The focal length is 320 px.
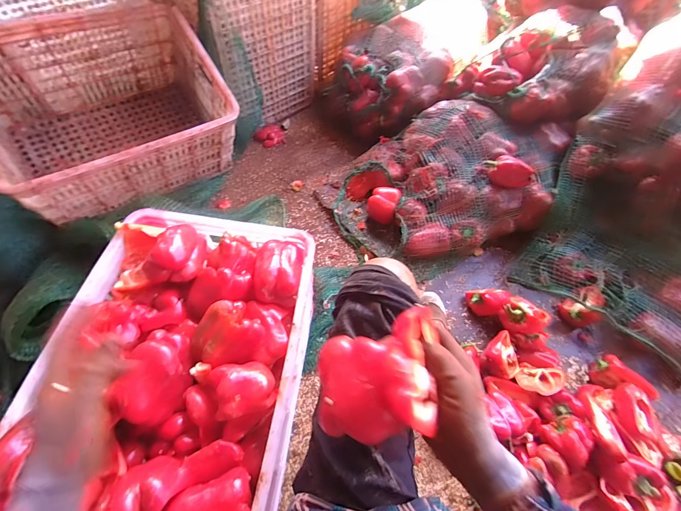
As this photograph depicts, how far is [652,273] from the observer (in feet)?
2.681

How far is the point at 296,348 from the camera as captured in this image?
504mm

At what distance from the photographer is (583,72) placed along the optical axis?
0.814 metres

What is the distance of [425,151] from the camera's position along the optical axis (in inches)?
36.63

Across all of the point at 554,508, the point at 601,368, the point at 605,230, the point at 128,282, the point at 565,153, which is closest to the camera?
the point at 554,508

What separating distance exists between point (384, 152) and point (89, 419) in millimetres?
940

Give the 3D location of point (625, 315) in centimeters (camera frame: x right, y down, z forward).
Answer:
(70.1, 14.7, 79.8)

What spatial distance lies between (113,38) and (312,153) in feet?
2.025

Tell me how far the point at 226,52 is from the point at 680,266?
1314 mm

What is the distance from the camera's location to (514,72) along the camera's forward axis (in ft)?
2.908

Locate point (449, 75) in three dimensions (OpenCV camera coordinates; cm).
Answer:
(35.2, -58.1, 104.5)

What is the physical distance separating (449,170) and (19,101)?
1.138 meters

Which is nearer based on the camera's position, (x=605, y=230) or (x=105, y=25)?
(x=105, y=25)

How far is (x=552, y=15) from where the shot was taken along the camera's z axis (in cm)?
86.2

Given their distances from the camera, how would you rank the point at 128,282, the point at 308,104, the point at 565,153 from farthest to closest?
the point at 308,104 > the point at 565,153 > the point at 128,282

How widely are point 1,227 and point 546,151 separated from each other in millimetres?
1357

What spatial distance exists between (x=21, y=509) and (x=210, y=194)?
87.8 centimetres

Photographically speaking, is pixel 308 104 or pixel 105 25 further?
pixel 308 104

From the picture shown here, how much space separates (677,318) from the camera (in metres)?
0.790

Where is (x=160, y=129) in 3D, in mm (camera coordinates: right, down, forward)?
(-570, -397, 1023)

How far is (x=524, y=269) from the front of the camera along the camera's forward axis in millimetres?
894

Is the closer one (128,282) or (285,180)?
(128,282)

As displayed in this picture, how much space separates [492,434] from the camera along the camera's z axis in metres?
0.296
